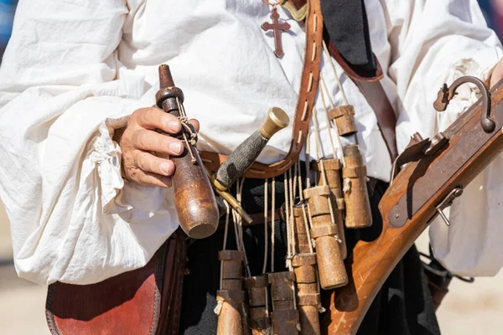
### Measure the width of the curved metal hook from the image. (Unit: centimeters) Tell me briefly.
The curved metal hook is roughly 5.6 centimetres across.

### Which is more close to camera, the curved metal hook or the wooden powder flask seen at (188, 170)? Use a full sentence.
The curved metal hook and the wooden powder flask seen at (188, 170) differ in depth, and the closer of them is the wooden powder flask.

### The wooden powder flask seen at (188, 170) length? (Unit: centimeters) Use a full sentence.
A ruler laid along the wooden powder flask seen at (188, 170) would read about 17.6 centimetres.

### Using depth, how far is the wooden powder flask seen at (188, 170) from the curved metal hook seen at (450, 95)? (Unit: centimeters) Use a full sentence.
The actual distance between the wooden powder flask seen at (188, 170) and the curved metal hook seen at (450, 95) is close to 34.6 centimetres.

